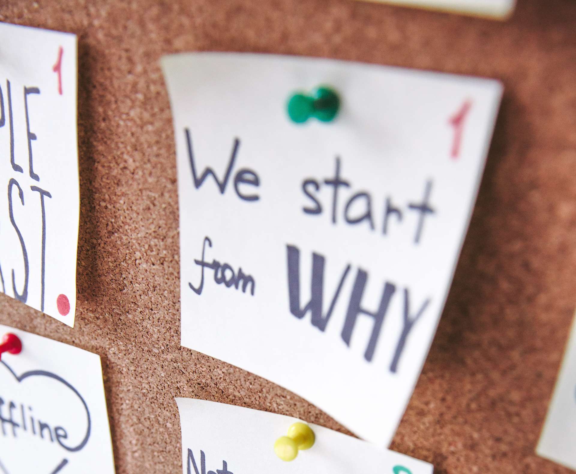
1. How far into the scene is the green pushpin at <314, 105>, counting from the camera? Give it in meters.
0.165 meters
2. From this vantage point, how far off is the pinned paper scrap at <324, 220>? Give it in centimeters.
17.7 centimeters
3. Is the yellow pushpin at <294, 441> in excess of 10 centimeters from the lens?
yes
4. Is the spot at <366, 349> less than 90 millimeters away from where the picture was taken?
no
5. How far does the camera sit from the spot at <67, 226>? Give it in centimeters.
21.8 centimeters
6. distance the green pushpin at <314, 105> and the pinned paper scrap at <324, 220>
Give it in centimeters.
2.9 centimeters
